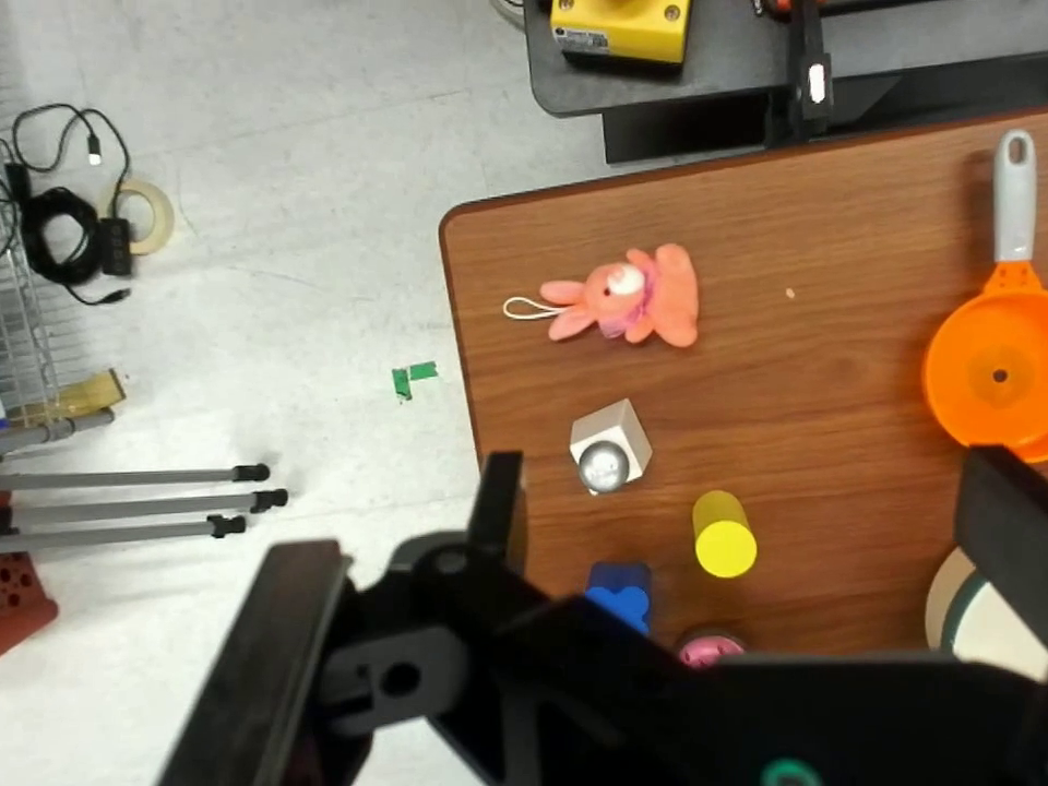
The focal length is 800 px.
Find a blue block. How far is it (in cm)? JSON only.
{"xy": [619, 580], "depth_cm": 45.0}
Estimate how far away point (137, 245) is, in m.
1.283
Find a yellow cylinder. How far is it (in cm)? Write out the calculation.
Location: (726, 547)
Endpoints: (695, 537), (750, 531)
Apparent span = √((750 - 695)² + (537 - 531)²) = 55 px
True span ≈ 2.8 cm
Distance from the camera = focal length × true span / apparent span = 800 × 2.8 / 55 = 40.7 cm
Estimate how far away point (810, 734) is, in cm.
7.7
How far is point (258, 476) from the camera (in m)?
1.291
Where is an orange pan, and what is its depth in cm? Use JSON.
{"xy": [1017, 364], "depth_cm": 43.1}
